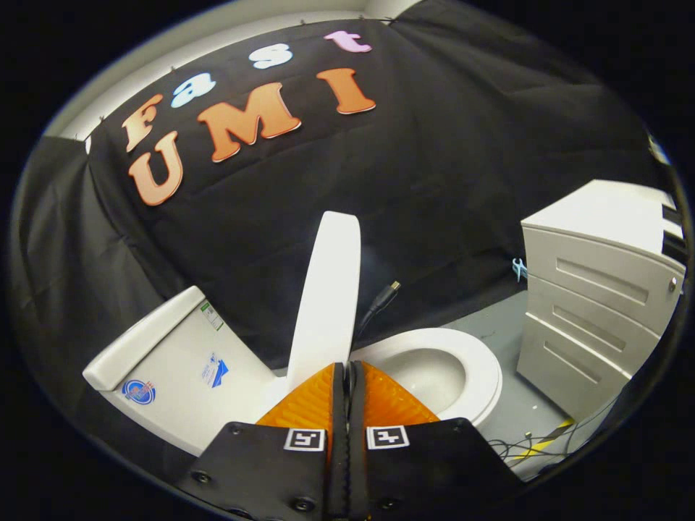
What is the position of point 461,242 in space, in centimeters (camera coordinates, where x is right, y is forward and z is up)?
(59.0, 113.0, 11.5)

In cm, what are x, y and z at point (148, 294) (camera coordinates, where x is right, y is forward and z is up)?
(-103.5, 89.4, -18.8)

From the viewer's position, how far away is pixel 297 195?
3.130ft

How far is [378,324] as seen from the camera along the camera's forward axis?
1213mm

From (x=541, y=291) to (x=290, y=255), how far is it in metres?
0.944

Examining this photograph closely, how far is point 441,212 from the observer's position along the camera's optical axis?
1069mm

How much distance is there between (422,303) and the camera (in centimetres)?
121.1

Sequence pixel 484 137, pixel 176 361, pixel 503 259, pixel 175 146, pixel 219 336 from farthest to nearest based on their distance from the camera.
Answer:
1. pixel 503 259
2. pixel 484 137
3. pixel 175 146
4. pixel 219 336
5. pixel 176 361

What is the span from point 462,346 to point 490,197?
3.332 ft

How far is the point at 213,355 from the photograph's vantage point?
1.345ft

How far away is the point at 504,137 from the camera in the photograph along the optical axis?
84.9cm

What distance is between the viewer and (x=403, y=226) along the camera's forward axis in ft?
3.498

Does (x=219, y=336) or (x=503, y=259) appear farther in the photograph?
(x=503, y=259)

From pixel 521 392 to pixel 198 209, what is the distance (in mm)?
1524

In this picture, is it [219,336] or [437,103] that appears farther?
[437,103]

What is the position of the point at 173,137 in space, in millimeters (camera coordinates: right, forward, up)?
(-823, 741, 682)

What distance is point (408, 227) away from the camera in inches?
42.20

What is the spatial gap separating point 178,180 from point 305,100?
70.4 centimetres

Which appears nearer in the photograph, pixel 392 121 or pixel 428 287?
pixel 392 121

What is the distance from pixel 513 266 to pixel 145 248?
6.807 ft

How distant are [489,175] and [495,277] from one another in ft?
2.220

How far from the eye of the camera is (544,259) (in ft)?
1.216

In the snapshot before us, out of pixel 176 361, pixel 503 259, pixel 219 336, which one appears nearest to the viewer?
pixel 176 361
